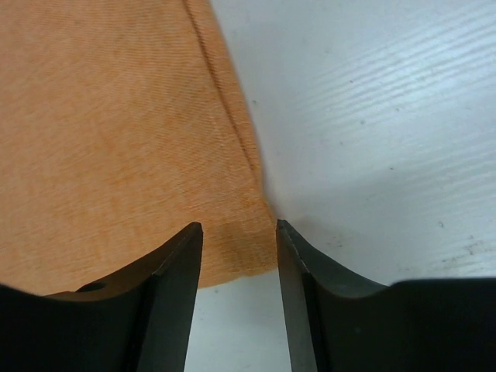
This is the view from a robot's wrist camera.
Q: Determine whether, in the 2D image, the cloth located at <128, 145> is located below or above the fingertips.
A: In the 2D image, the cloth located at <128, 145> is above the fingertips.
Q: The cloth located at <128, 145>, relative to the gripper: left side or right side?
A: My answer: left.
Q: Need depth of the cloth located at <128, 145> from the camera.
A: 21.6 cm.
